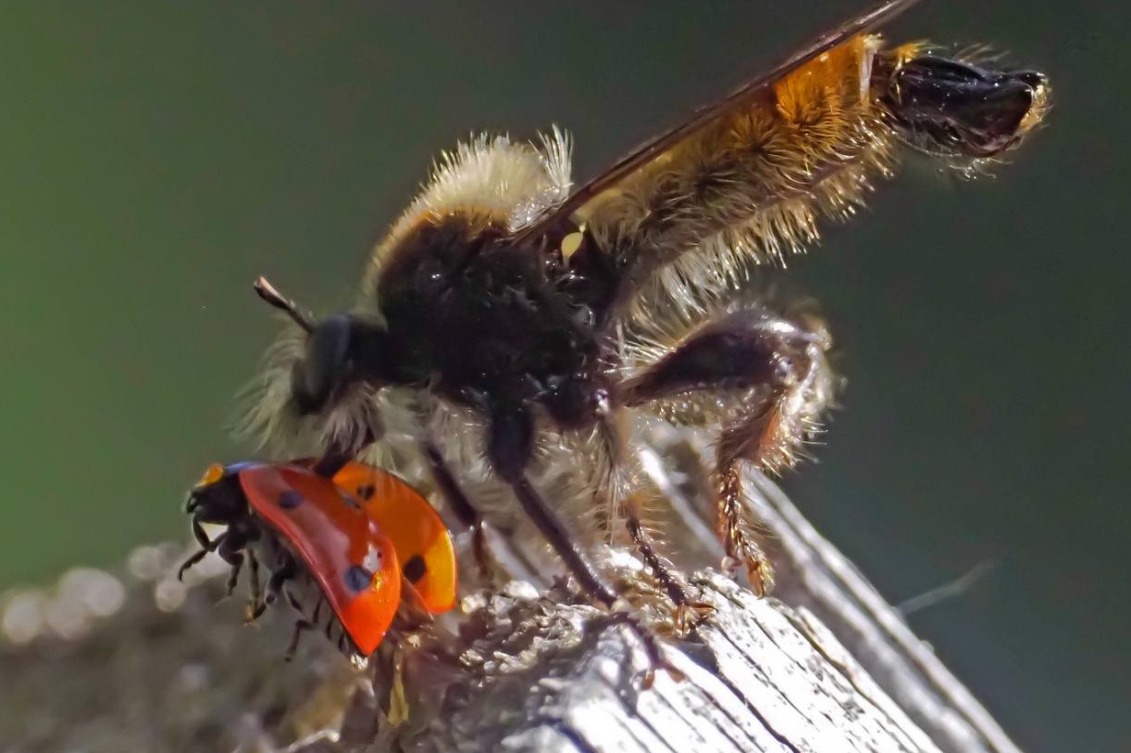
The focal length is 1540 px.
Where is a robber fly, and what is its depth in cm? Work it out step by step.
Pixel: (623, 280)
Endpoints: (275, 445), (1030, 71)
Size in the image = sqrt((1030 - 275)^2 + (445 - 71)^2) = 843 px
Physical size ≈ 2.1 cm
Depth = focal length * physical size / size in the image = 1540 * 2.1 / 843 = 3.8 cm
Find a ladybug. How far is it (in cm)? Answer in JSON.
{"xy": [327, 543], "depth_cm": 3.4}
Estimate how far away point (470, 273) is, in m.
0.039
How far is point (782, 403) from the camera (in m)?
0.038
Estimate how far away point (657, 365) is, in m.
0.039
